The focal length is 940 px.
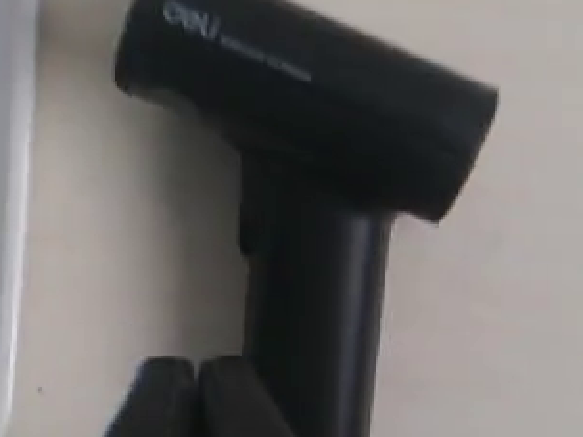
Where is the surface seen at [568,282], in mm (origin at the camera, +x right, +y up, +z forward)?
(81, -19, 293)

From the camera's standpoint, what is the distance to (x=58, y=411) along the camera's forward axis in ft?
1.001

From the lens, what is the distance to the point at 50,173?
306mm

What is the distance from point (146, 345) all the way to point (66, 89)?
3.48 inches

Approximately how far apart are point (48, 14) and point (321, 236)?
0.406 feet

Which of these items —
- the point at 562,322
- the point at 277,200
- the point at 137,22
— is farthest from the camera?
the point at 562,322

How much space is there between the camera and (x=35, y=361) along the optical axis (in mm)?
306

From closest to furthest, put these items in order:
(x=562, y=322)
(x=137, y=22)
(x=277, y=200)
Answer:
(x=137, y=22), (x=277, y=200), (x=562, y=322)

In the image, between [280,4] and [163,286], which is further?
[163,286]

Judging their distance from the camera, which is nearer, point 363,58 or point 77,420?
point 363,58

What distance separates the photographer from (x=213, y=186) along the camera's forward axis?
30.2cm

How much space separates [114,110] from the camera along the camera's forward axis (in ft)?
0.998

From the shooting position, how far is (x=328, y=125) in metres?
0.236

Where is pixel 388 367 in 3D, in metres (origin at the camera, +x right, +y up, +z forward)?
(0.029, -0.045, 0.297)

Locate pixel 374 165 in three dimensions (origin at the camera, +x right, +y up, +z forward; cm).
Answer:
(2.1, 1.3, 23.9)

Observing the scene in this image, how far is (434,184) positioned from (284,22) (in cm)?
5.5

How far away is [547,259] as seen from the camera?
0.294 meters

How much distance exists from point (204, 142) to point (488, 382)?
0.113 meters

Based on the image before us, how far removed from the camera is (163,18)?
232mm

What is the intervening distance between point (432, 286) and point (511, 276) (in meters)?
0.023

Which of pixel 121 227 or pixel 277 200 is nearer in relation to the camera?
pixel 277 200

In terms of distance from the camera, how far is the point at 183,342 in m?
0.302

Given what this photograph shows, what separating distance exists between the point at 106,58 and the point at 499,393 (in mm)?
161
